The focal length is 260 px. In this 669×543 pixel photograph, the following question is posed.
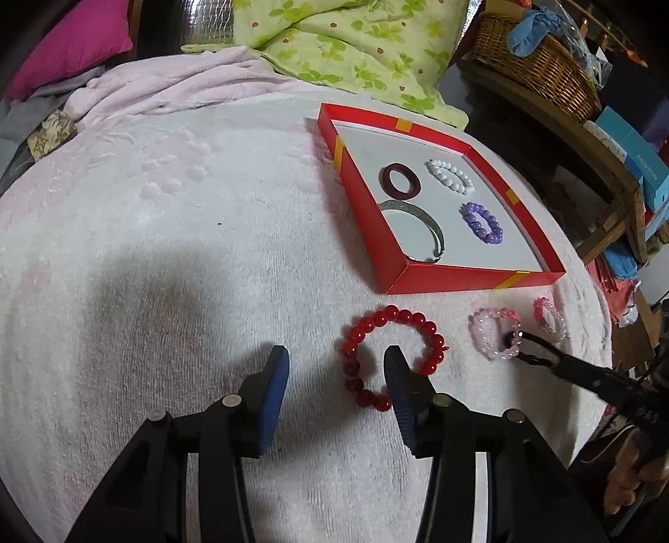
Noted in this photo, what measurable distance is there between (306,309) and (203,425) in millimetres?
90

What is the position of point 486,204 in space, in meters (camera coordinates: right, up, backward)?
(0.198, 0.106, -0.278)

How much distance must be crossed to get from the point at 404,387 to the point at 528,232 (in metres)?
0.323

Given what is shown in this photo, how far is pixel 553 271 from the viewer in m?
0.236

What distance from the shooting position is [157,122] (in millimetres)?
235

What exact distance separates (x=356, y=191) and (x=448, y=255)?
0.089 metres

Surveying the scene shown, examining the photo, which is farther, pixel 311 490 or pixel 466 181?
pixel 466 181

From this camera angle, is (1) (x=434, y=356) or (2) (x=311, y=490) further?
(1) (x=434, y=356)

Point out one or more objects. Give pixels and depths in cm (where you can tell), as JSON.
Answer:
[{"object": "white bead bracelet", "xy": [450, 176]}, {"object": "wicker basket", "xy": [540, 67]}, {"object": "red tray", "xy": [460, 280], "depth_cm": 16.1}, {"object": "dark red bangle", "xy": [399, 181]}, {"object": "red bead bracelet", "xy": [356, 334]}, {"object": "silver bangle", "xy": [418, 226]}]

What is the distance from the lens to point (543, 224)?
0.366 m

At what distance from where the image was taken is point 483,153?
1.611 ft

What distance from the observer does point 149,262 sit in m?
0.131

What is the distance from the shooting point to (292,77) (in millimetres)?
444

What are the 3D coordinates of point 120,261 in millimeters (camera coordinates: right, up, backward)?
(-139, 16, -124)

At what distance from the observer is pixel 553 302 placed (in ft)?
0.734

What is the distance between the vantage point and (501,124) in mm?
813

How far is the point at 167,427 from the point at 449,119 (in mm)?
793

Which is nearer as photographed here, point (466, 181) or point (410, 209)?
point (410, 209)
